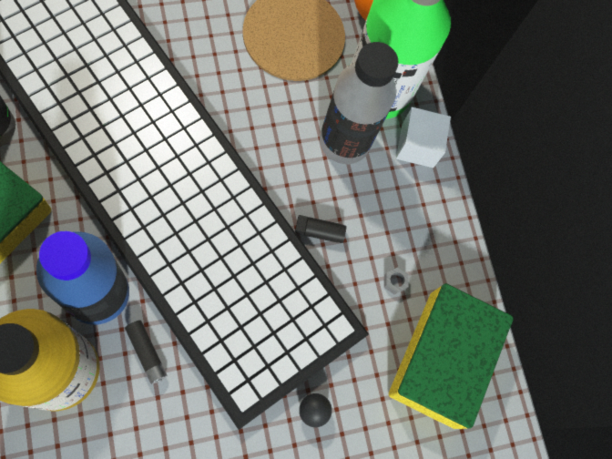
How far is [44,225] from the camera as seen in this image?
58.4 cm

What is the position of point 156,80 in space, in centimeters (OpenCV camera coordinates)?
(-13.2, -13.1, 61.5)

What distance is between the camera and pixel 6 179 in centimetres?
55.5

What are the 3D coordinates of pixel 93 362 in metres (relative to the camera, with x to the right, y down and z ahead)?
(-0.160, 0.100, 0.528)

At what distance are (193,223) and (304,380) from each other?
0.521ft

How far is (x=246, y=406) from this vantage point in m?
0.544

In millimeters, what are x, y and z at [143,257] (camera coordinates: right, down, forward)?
(-132, 23, 569)

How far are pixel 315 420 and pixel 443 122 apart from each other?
0.279 m

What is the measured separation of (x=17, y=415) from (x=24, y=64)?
294 millimetres

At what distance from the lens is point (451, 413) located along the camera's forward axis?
0.539 metres

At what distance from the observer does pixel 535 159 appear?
1.020 m

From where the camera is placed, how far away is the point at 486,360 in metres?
0.554

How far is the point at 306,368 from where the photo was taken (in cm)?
56.1

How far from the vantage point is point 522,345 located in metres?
1.170

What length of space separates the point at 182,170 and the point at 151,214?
4.6 cm

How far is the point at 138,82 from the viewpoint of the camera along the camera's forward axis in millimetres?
615
